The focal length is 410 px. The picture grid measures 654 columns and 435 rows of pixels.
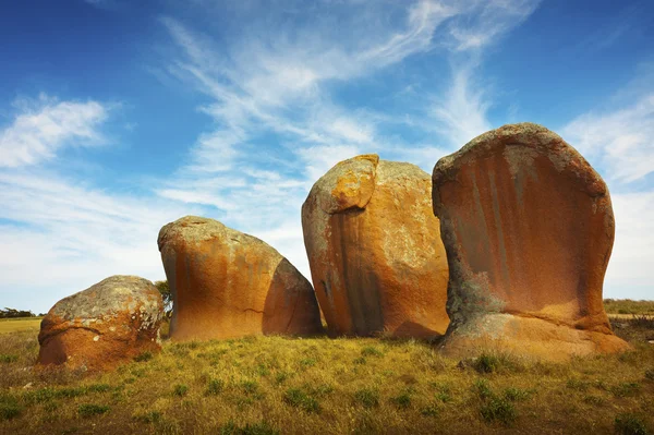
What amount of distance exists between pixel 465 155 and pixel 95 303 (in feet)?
29.6

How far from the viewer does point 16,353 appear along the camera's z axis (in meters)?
10.8

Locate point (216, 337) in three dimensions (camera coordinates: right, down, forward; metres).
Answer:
(-3.79, 4.11, 13.92)

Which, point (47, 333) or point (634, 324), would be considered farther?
point (634, 324)

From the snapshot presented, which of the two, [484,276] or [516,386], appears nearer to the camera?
[516,386]

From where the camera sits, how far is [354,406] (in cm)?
532

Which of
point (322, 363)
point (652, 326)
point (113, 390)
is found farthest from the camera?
point (652, 326)

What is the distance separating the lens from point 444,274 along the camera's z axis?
12320mm

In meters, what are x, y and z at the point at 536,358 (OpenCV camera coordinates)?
(3.78, 2.53, 7.33)

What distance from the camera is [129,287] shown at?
32.0 feet

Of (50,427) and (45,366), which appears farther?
(45,366)

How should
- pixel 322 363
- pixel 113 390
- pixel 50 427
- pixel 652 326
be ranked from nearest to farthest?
pixel 50 427 → pixel 113 390 → pixel 322 363 → pixel 652 326

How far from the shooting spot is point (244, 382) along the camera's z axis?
6.79 meters

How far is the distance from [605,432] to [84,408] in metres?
6.44

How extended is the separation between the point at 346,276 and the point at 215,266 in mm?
4727

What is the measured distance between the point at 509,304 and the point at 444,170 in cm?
338

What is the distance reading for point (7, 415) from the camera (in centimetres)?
548

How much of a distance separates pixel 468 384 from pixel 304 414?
2494 mm

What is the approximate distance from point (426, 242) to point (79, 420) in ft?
32.0

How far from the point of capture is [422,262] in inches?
480

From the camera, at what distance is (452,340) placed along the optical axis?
27.8 feet

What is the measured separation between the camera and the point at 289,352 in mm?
9711

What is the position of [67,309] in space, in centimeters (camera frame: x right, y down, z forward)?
(-568, 200, 888)
